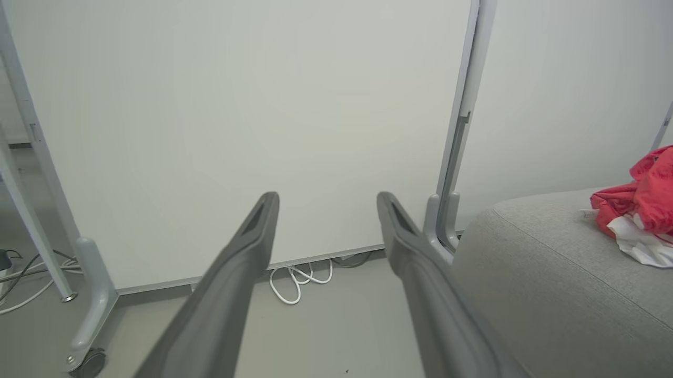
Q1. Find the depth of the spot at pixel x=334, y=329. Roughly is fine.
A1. 645 mm

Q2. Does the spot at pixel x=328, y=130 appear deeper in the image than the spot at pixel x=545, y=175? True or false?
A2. False

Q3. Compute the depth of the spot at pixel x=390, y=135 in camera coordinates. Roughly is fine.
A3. 696 mm

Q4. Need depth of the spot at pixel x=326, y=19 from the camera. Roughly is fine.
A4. 546 mm

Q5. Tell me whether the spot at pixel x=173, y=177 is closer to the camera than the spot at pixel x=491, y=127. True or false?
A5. True

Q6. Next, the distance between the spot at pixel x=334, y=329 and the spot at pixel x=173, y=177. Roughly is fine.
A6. 535 mm

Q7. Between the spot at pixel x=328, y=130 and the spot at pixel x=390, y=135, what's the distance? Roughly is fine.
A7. 173 mm

